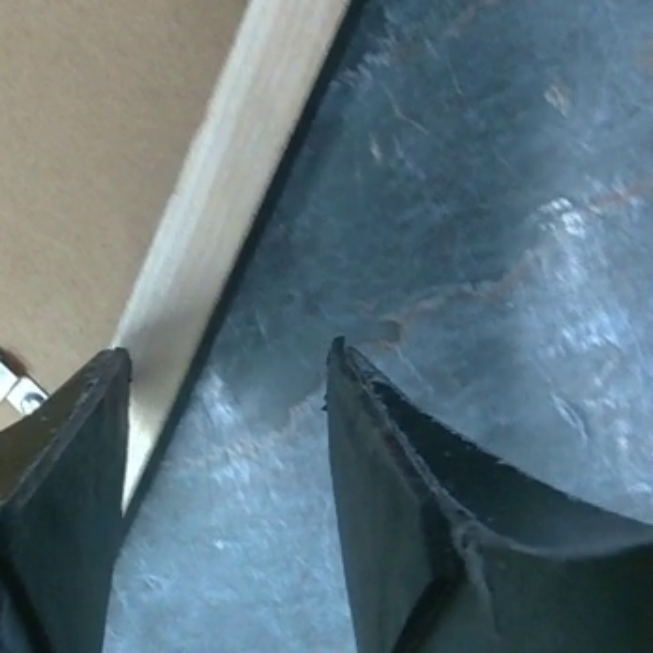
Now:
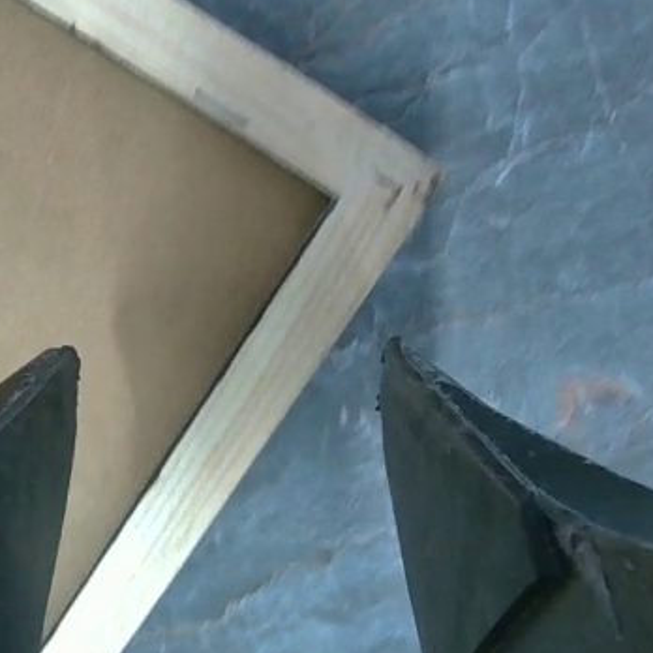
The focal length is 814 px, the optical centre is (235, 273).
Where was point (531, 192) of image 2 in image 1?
out of view
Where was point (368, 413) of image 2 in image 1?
[405, 141]
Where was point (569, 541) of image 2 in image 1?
on the gripper
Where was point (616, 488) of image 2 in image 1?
on the gripper
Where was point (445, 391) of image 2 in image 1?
on the gripper
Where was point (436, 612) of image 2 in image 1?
on the gripper
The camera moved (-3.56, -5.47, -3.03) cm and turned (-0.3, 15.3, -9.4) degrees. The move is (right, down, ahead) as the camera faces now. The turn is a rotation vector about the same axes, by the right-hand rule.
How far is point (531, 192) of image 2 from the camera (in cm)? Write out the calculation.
Same point in image 1: out of view, so can't triangulate
Estimated depth ~ 17.3 cm
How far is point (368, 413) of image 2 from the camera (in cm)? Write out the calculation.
Same point in image 1: (405, 141)
Lens distortion: small
With the camera's turn undone = (405, 141) rotated by (0.3, -15.3, 9.4) degrees = (205, 151)
Disparity in y = 151 - 413 = -262 px
Pixels from centre = 151 - 273 = -122 px
Depth = (focal length * move down - pixels from centre * move ahead) / disparity = (814 * (-5.47) - (-122) * (-3.03)) / (-262) = (-4452.58 - 369.66) / (-262) = -4822.24 / (-262) = 18.4 cm
